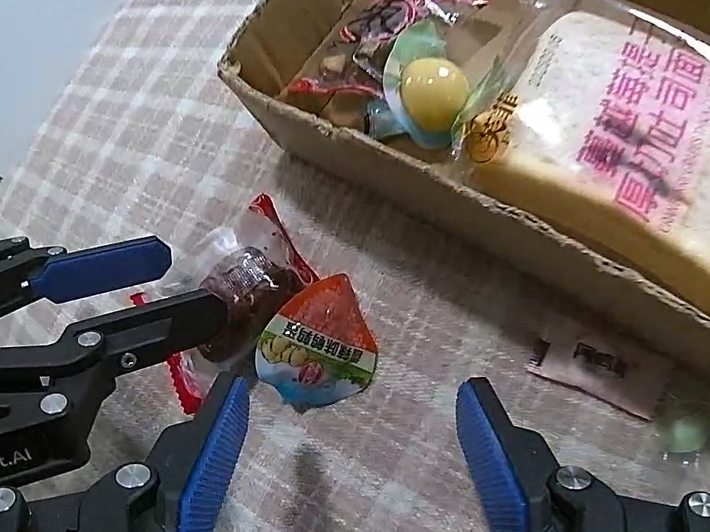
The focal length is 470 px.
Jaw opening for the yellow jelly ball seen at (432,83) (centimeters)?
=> Roughly 2.4 centimeters
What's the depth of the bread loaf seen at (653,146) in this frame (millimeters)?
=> Roughly 118 millimeters
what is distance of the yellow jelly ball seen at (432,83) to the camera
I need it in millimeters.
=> Roughly 154 millimeters
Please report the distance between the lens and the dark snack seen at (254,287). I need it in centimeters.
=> Roughly 16.1 centimeters
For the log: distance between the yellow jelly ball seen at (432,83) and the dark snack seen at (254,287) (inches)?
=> Roughly 3.7 inches
